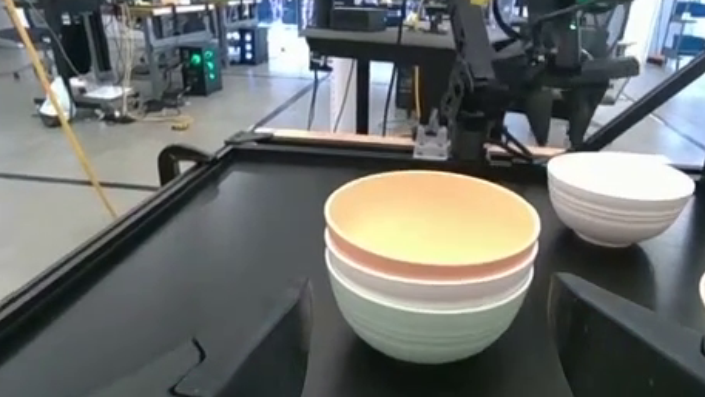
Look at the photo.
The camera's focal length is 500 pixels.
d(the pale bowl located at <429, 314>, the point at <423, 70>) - 0.910 m
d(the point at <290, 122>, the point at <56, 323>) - 3.113 m
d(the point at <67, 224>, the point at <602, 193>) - 2.284 m
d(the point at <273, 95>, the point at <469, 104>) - 3.680 m
